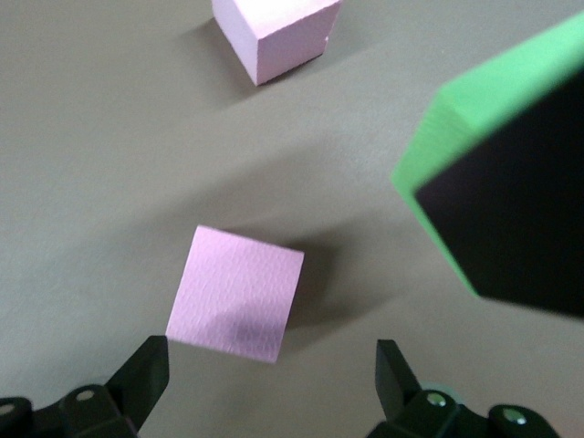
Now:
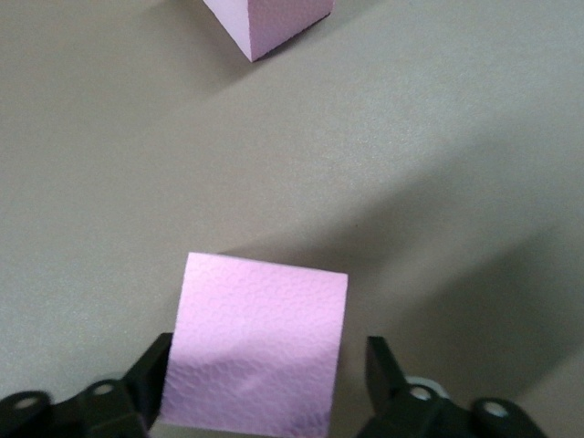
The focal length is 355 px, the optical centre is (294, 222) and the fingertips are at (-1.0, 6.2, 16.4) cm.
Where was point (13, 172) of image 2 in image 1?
[63, 152]
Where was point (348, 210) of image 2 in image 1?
[317, 208]
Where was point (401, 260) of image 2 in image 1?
[355, 251]
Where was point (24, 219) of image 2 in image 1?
[68, 190]
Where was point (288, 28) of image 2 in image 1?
[288, 63]
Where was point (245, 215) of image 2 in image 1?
[239, 203]
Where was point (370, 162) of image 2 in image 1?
[338, 174]
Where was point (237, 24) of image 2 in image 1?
[248, 55]
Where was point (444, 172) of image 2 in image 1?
[395, 188]
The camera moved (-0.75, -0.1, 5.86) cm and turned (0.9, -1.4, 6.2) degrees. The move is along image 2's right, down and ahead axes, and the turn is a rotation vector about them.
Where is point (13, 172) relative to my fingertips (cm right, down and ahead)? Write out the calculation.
Match in image 1: (63, 152)
Lens distortion: small
Corrected for the turn = (63, 152) rotated by (-0.9, 1.4, -6.2) degrees = (70, 183)
Parallax in x = 70 - 13 = 57 px
Pixels from centre = 70 - 294 = -224 px
Depth = (focal length × move right - pixels from centre × move ahead) / parallax = (355 × (-0.75) - (-224) × 5.86) / 57 = (-266.25 - (-1312.64)) / 57 = 1046.39 / 57 = 18.4 cm
Right of the camera ≈ -14.8 cm
Down from the camera ≈ -2.6 cm
Offset = (right, down, depth) - fingertips = (-14.8, -2.6, 18.4) - (-1.0, 6.2, 16.4) = (-13.8, -8.8, 2.0) cm
Between the fingers? no
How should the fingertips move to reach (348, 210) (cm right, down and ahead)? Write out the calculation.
Match in image 1: (317, 208)
Lens distortion: small
Corrected for the turn = (317, 208) rotated by (-0.9, 1.4, -6.2) degrees = (324, 211)
Parallax in x = 324 - 348 = -24 px
Pixels from centre = 324 - 294 = 30 px
Depth = (focal length × move right - pixels from centre × move ahead) / parallax = (355 × (-0.75) - 30 × 5.86) / (-24) = (-266.25 - 175.8) / (-24) = -442.05 / (-24) = 18.4 cm
Right of the camera = (x - centre x) × depth / focal length = (348 - 294) × 18.4 / 355 = 2.8 cm
Down from the camera = (y - centre y) × depth / focal length = (210 - 222) × 18.4 / 355 = -0.6 cm
Offset = (right, down, depth) - fingertips = (2.8, -0.6, 18.4) - (-1.0, 6.2, 16.4) = (3.8, -6.8, 2.0) cm
Between the fingers? no
